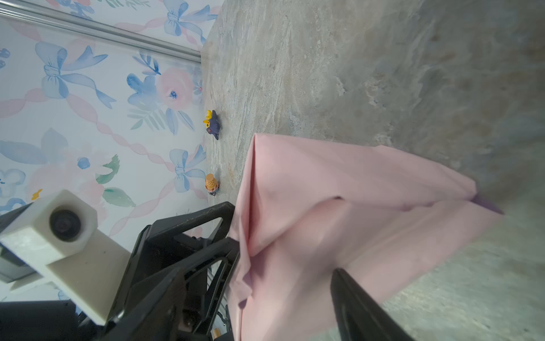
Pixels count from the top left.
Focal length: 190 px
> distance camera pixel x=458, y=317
13.6 centimeters
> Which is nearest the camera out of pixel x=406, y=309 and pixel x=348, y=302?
pixel x=348, y=302
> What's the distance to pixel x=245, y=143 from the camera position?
40.4 centimeters
